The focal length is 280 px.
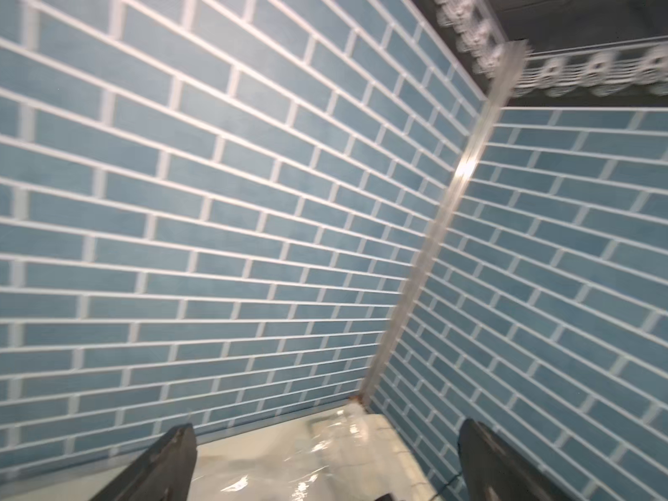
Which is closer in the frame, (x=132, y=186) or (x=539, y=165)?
(x=132, y=186)

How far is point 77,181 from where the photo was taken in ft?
1.064

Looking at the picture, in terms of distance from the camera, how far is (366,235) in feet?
2.065

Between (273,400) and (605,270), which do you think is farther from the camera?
(273,400)

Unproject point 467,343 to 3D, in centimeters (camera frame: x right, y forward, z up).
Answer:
(31.5, 66.2, -20.8)

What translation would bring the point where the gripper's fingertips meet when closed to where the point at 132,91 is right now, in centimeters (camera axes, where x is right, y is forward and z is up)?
(-23.0, 23.5, 22.7)

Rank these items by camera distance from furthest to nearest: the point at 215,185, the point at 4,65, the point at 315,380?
1. the point at 315,380
2. the point at 215,185
3. the point at 4,65

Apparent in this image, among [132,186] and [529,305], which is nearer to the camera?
[132,186]

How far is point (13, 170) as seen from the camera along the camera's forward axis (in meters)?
0.293

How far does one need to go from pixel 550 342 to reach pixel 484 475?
0.618 meters

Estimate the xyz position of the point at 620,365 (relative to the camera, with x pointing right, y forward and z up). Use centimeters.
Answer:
(48.5, 47.9, -18.4)

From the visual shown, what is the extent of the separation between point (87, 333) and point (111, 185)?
202mm

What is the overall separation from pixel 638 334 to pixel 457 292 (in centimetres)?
30.2

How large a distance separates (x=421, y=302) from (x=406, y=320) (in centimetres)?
6.9

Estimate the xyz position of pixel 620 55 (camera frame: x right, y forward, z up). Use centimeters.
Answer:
(50.7, 53.6, 32.3)

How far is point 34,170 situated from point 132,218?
0.099 m

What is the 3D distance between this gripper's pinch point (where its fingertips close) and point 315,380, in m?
0.683

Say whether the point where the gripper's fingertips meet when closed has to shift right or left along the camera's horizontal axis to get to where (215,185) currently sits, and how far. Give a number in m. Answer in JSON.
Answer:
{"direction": "left", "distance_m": 0.172}

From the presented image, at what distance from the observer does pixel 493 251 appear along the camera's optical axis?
64.9cm

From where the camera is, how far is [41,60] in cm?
28.1

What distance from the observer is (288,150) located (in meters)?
0.457

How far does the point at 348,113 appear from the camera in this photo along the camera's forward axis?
1.627 feet

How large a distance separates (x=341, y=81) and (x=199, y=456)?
681 mm

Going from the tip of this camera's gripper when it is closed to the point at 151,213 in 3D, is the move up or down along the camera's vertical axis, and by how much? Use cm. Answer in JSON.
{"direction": "up", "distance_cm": 10.3}

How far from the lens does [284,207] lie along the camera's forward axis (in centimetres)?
48.9

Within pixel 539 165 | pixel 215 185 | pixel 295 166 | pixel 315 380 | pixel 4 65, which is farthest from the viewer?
pixel 315 380

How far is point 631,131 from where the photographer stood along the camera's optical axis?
519mm
